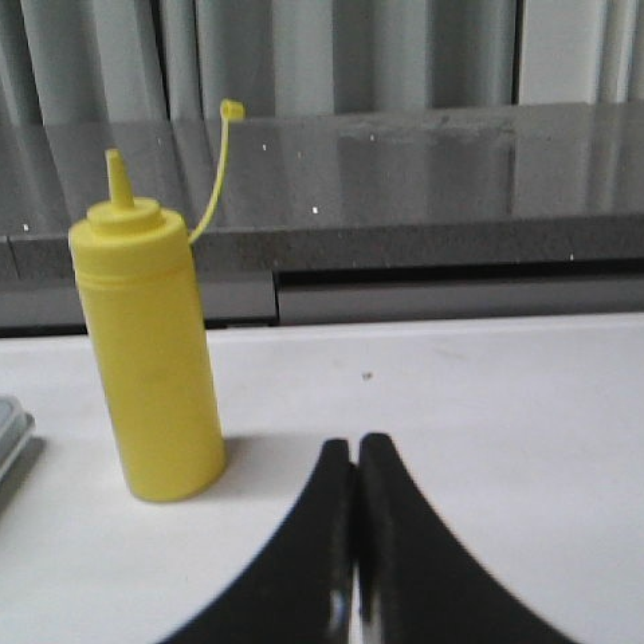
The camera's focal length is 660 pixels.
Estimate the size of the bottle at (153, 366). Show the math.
Real size ≈ 20.7 cm
Opposite edges: (110, 151), (180, 498)
Size in pixels = √((180 − 110)² + (498 − 151)²) = 354 px
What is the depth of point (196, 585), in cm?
34.8
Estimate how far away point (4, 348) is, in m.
0.609
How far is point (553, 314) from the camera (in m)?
0.618
